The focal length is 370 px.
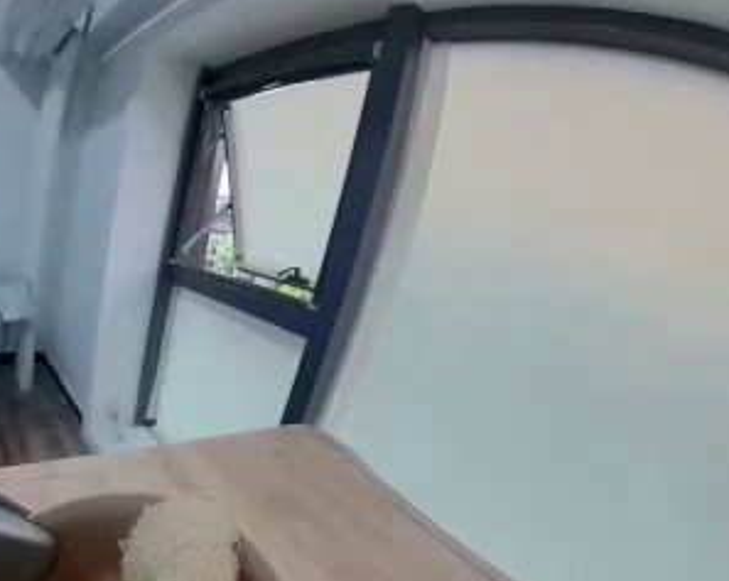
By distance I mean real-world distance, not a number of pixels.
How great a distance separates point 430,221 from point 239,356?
74.4cm

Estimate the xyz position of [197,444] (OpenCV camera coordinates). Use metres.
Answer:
(-0.231, 0.221, 0.466)

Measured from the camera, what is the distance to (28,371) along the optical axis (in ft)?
4.642

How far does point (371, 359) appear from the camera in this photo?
103.5cm

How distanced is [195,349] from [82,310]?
1.998 feet

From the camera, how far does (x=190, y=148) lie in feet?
4.764

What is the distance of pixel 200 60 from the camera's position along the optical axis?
138.0 centimetres

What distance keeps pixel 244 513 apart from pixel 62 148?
2096mm

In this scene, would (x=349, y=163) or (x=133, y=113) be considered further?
(x=133, y=113)

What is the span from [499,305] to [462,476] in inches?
15.65

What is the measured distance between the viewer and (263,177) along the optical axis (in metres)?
1.523

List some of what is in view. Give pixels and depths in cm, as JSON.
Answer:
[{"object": "brown bowl", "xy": [69, 520], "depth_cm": 8.0}, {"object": "wooden table", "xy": [393, 560], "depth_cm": 39.0}]

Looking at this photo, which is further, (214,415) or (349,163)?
(214,415)

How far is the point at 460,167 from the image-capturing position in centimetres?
99.6

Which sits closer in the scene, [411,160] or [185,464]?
[185,464]

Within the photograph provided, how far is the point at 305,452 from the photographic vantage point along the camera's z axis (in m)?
0.577

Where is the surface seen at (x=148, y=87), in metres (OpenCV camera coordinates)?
(-0.746, -0.859, 1.280)

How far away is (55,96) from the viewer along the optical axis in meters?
1.401
